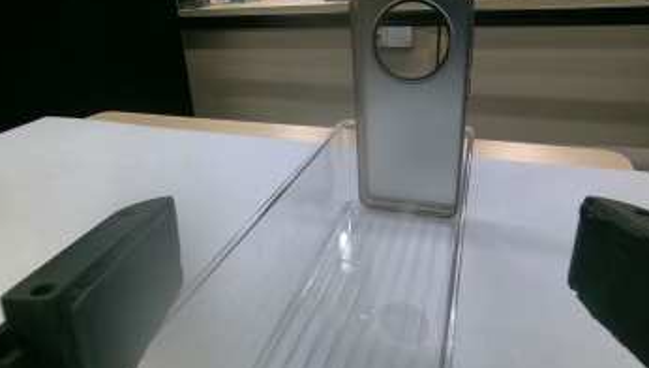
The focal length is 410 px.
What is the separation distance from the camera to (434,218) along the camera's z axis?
0.313 m

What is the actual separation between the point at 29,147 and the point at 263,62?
1.223 metres

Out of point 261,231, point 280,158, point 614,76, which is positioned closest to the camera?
point 261,231

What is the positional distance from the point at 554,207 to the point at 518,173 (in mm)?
61

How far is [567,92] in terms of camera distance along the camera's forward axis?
1.340 metres

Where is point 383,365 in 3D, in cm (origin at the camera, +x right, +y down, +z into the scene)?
(3.0, 9.2, 20.7)

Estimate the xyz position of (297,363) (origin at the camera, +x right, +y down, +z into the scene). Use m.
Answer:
(-0.014, 0.093, 0.212)

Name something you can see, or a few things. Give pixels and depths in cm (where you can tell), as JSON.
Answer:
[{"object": "phone case", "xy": [413, 100], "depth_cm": 28.6}, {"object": "clear tray", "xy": [316, 184]}]

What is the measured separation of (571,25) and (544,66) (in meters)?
0.412

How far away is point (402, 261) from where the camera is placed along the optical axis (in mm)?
275

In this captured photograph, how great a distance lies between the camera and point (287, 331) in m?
0.230

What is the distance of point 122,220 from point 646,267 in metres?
0.097

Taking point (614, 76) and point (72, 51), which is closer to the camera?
point (614, 76)

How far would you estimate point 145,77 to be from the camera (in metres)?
1.457

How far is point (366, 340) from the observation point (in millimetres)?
221

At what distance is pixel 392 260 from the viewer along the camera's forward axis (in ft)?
0.908

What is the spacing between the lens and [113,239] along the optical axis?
0.072m

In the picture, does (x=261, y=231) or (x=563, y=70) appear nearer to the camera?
(x=261, y=231)
